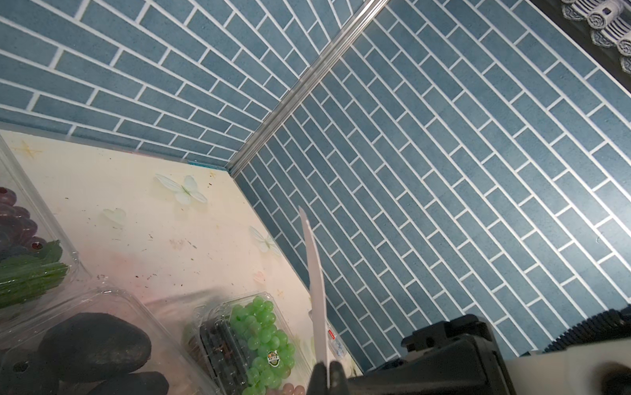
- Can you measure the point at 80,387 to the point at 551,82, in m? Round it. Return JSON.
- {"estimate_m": 0.86}
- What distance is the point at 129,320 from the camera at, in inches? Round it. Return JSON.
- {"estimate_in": 11}
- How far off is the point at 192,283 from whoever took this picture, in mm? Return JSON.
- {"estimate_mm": 458}
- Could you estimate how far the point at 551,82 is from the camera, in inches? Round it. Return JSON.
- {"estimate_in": 21}
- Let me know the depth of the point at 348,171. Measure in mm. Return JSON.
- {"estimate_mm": 724}
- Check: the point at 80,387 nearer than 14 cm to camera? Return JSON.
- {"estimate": false}
